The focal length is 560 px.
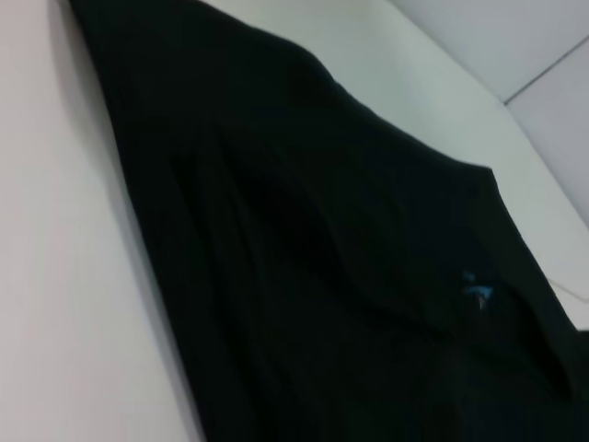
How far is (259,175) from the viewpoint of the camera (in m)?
0.308

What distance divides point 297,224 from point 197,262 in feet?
0.275

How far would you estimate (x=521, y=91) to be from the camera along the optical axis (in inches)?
43.36

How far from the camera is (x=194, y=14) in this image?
379 mm

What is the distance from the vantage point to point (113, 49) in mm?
287

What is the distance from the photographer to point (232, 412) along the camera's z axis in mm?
204

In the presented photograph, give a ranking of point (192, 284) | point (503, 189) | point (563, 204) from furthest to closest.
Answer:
point (563, 204), point (503, 189), point (192, 284)

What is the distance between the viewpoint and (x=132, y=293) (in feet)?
0.675

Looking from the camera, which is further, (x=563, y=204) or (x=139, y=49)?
(x=563, y=204)

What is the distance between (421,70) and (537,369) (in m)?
0.499

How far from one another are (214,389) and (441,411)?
14.5cm

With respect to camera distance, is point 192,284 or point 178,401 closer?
point 178,401

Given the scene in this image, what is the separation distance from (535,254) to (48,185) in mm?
552

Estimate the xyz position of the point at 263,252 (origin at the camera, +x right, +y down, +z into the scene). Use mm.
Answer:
(-12, 14, 271)

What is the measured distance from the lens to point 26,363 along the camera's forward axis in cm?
16.4

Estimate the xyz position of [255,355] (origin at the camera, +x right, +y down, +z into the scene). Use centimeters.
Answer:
(-1.3, 5.3, 22.4)

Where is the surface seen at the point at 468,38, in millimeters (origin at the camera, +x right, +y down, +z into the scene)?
(326, -337, 1022)

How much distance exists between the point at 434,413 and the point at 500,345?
0.437 ft

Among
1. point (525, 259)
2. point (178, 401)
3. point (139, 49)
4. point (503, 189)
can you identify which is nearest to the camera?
point (178, 401)

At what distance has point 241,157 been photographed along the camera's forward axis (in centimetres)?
30.6

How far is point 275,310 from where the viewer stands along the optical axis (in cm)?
24.8

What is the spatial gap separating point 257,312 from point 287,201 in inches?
3.53

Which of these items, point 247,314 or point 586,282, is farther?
point 586,282
